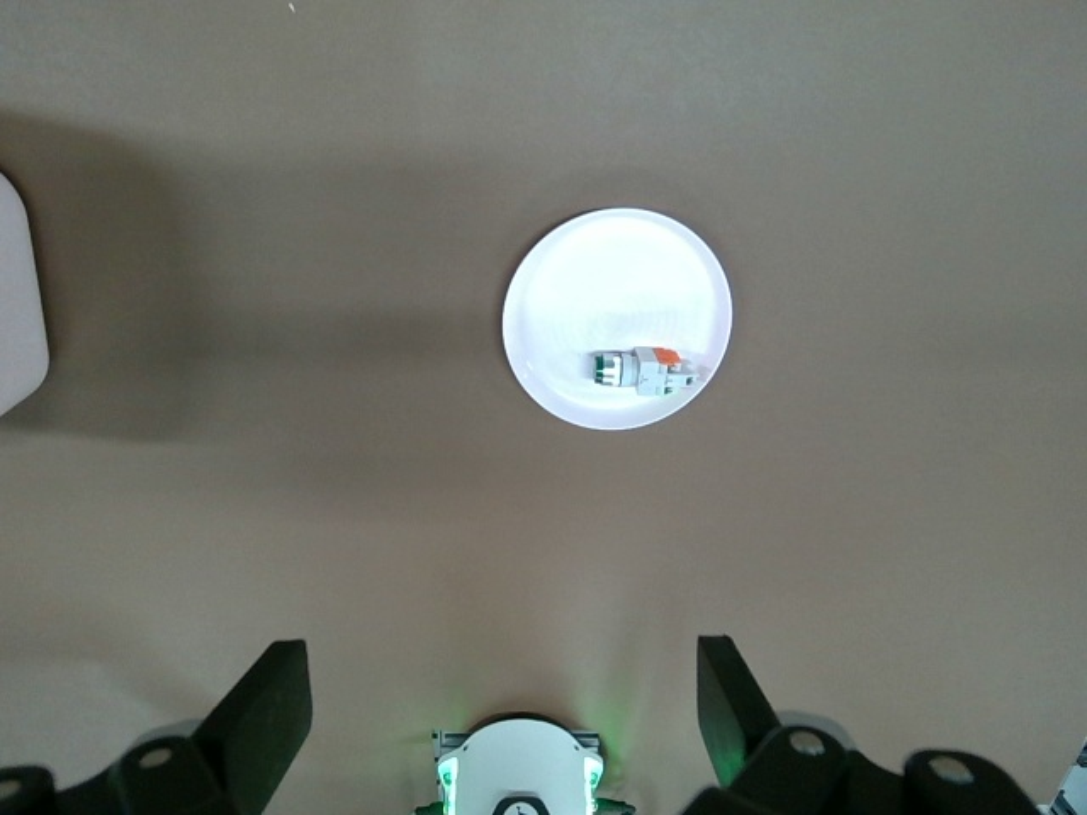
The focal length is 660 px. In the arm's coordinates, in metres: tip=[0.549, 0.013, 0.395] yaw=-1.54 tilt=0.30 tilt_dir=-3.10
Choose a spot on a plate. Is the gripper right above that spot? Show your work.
Plate: pixel (617, 279)
Going straight down, the gripper lands at: (525, 287)
Error right in the picture ≈ 0.072 m
Error up in the picture ≈ 0.006 m
Picture right, in the arm's axes = (cos(yaw), sin(yaw)) = (cos(-1.54), sin(-1.54)) = (0.031, -1.000)
Picture up, in the arm's axes = (-sin(yaw), cos(yaw)) = (1.000, 0.031)
Move = error right × picture right + error up × picture up = 0.072 × (0.031, -1.000) + 0.006 × (1.000, 0.031) = (0.008, -0.072) m
Goal = tip + move = (0.549, 0.013) + (0.008, -0.072) = (0.557, -0.059) m
Distance to move = √(0.008² + (-0.072)²) = 0.072 m
Lined up (within 0.02 m)? 0.072 ≥ 0.02, so no
